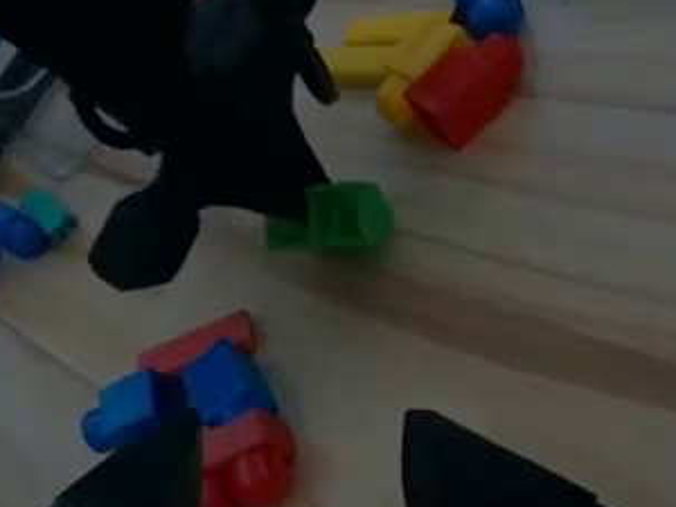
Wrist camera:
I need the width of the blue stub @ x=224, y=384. 3.8 cm
